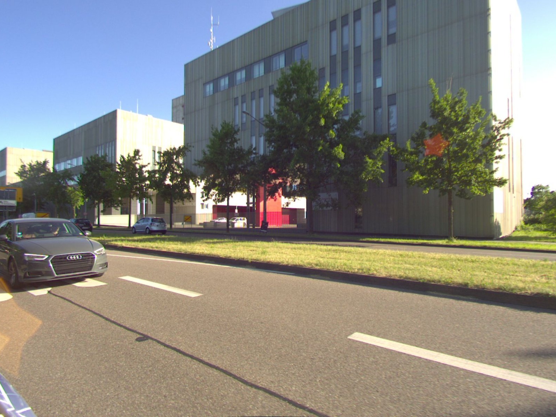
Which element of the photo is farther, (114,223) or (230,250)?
(114,223)

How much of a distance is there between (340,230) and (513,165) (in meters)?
17.0

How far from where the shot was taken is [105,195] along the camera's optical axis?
51771 millimetres

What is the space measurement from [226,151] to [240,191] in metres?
3.98

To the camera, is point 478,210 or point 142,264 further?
point 478,210

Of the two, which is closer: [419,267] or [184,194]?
[419,267]

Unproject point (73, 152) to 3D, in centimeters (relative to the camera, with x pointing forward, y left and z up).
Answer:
(7864, 4703, 1256)

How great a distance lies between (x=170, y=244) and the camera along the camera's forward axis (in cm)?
1551

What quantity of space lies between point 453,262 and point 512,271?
57.1 inches

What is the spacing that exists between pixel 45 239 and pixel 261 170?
790 inches

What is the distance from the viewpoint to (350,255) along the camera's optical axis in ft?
35.0

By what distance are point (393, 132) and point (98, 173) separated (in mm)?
43642

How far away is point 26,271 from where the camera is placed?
7461 millimetres

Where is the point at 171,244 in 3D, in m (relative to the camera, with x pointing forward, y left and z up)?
(15.23, 4.72, -1.56)

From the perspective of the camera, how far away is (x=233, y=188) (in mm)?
33343

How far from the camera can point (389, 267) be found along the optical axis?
807 centimetres

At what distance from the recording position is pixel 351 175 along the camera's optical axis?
23914mm

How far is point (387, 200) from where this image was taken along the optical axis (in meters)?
30.1

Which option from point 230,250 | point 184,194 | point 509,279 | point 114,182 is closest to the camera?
point 509,279

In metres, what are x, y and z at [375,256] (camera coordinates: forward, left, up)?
(10.26, -2.87, -1.38)

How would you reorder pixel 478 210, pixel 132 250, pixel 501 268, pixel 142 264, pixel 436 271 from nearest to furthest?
1. pixel 436 271
2. pixel 501 268
3. pixel 142 264
4. pixel 132 250
5. pixel 478 210

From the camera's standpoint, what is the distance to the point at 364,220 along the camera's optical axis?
31403 millimetres

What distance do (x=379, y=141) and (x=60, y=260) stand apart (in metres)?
23.6
